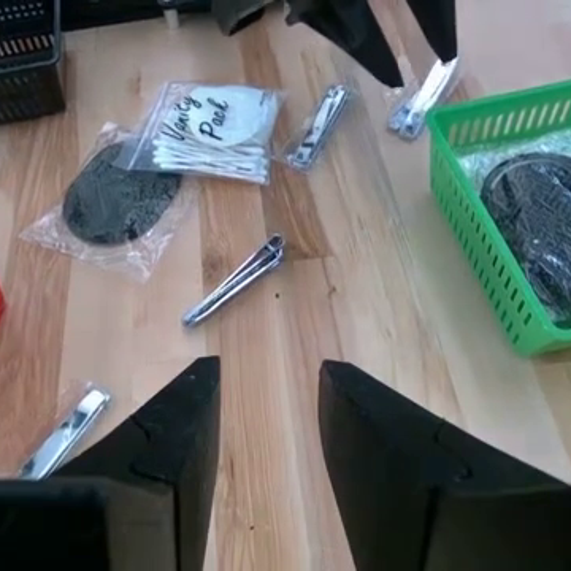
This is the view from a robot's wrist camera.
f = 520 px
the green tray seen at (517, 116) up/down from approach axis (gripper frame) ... 4 cm up
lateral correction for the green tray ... 17 cm to the right
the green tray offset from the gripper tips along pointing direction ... 23 cm
